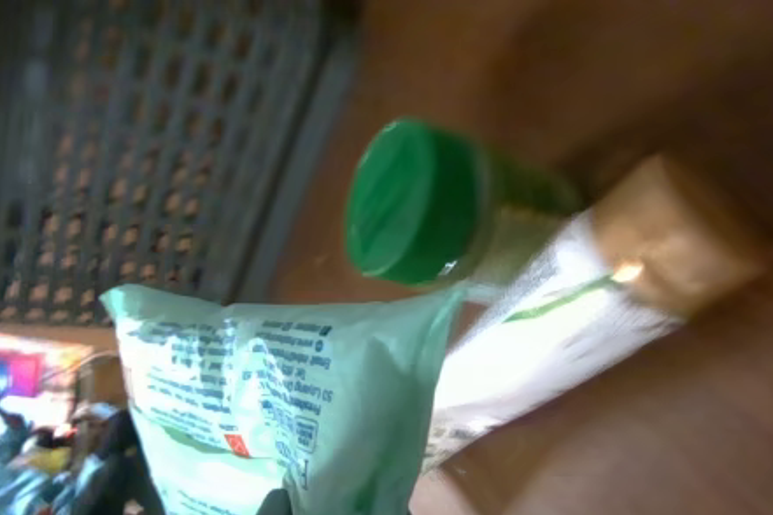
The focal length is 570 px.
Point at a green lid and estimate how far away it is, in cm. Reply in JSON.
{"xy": [416, 186], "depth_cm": 21.4}
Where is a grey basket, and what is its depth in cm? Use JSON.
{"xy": [155, 105], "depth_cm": 44.2}
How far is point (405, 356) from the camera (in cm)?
8.8
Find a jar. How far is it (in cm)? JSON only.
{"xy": [460, 212], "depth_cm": 21.5}
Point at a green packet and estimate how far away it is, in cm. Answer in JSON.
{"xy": [281, 393], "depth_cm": 9.8}
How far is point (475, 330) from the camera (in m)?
0.218
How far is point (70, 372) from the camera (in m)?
2.471
